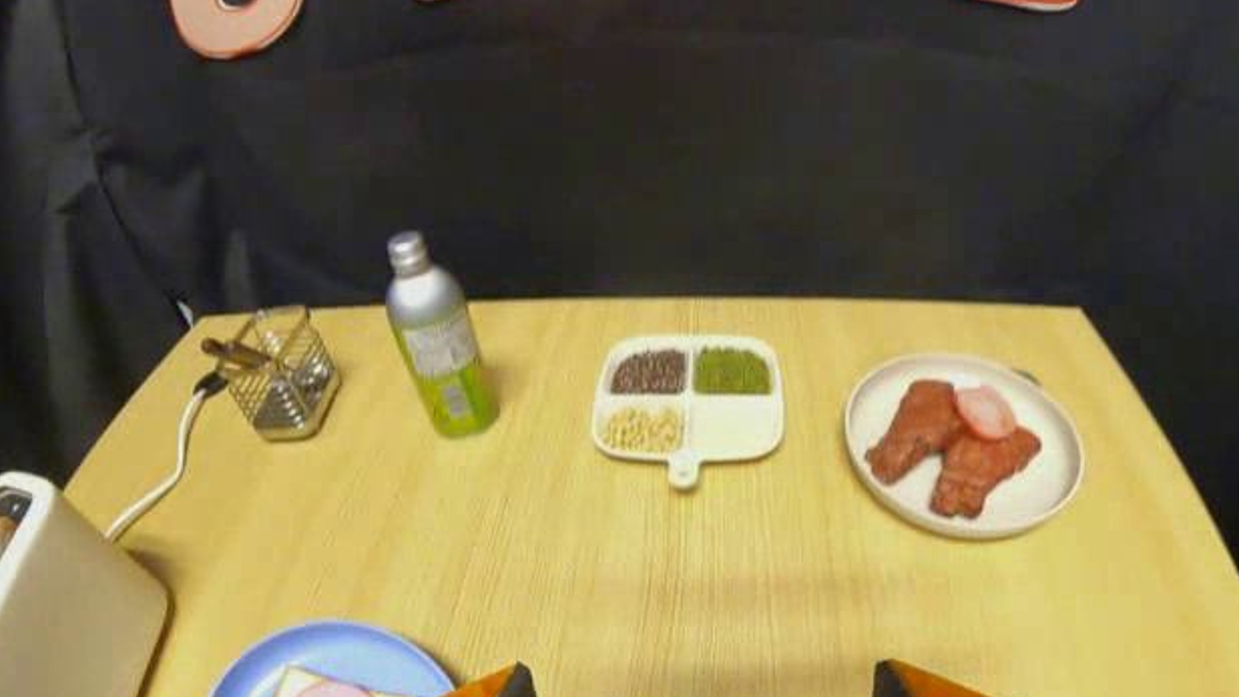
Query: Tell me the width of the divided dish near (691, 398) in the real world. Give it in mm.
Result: Close to 164 millimetres.
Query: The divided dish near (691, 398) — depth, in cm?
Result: The depth is 56.6 centimetres.
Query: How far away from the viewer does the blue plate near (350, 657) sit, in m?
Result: Estimated at 0.356 metres.
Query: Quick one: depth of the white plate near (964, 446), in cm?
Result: Depth: 48.3 centimetres.
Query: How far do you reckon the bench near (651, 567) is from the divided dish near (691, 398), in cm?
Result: 18.7 centimetres
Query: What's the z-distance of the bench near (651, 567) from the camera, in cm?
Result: I'd say 43.9 centimetres.
